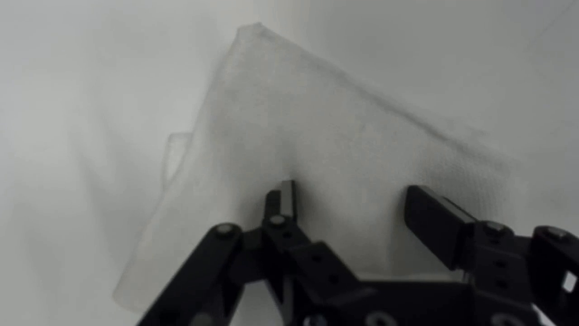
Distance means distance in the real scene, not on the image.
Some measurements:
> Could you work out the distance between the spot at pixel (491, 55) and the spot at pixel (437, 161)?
Looks like 5.6 centimetres.
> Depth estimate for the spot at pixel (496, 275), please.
9.1 centimetres.
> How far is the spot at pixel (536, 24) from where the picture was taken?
It's roughly 15.4 centimetres from the lens.
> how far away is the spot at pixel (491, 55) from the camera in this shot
Its depth is about 15.8 centimetres.
